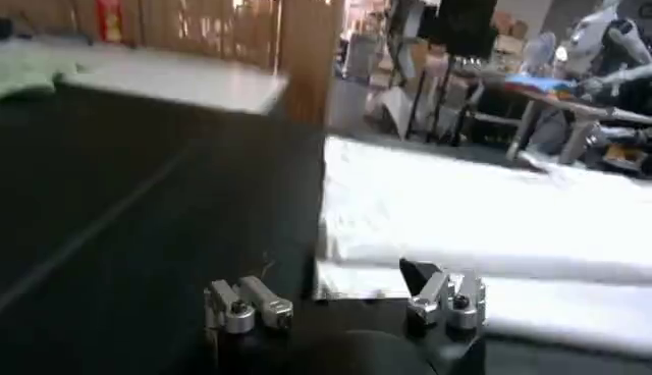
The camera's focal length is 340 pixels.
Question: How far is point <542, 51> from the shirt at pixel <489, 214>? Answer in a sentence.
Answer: Between point <542, 51> and the shirt at pixel <489, 214>, the distance is 4.38 m.

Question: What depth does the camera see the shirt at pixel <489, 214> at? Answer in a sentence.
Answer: The camera is separated from the shirt at pixel <489, 214> by 0.37 m.

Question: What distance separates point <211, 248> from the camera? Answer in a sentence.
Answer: In camera coordinates, point <211, 248> has a depth of 0.26 m.

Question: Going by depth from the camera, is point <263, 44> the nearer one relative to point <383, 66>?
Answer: Yes

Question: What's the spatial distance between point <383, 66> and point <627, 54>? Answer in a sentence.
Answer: The direct distance between point <383, 66> and point <627, 54> works out to 3.55 m.

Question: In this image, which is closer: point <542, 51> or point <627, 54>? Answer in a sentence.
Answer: In the depth comparison of point <542, 51> and point <627, 54>, the closer one is point <627, 54>.

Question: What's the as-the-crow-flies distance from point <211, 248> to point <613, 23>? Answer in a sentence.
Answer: Measured point to point, point <211, 248> and point <613, 23> are 3.22 m apart.

